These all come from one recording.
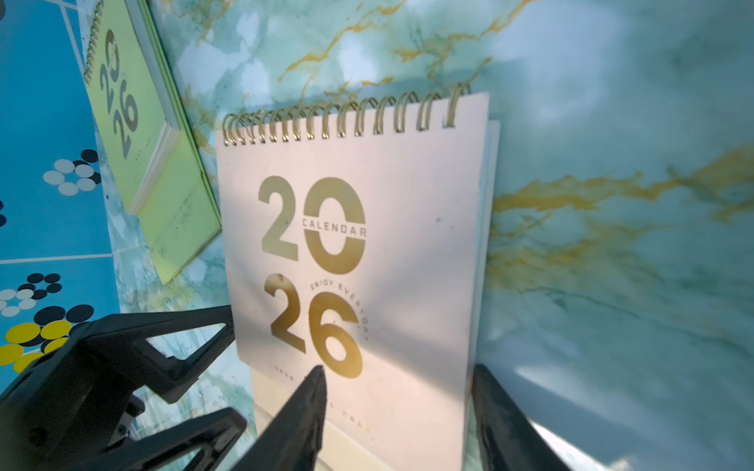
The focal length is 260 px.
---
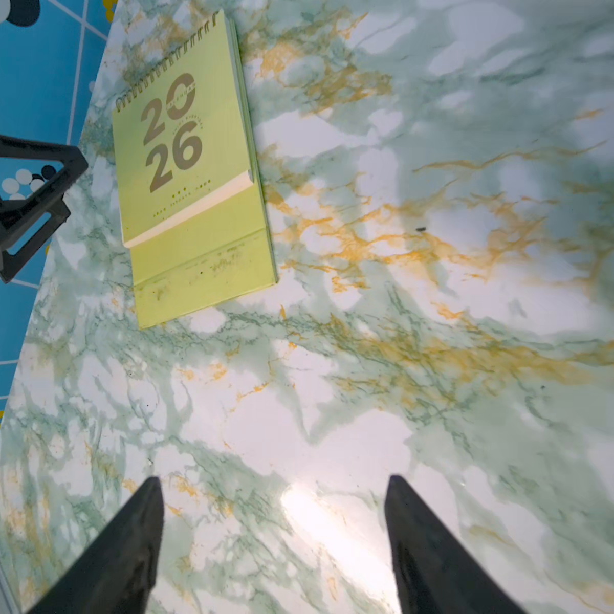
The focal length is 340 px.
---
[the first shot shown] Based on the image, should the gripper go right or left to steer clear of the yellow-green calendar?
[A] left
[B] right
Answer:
[B] right
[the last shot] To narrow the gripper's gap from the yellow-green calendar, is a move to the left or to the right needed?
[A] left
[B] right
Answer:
[A] left
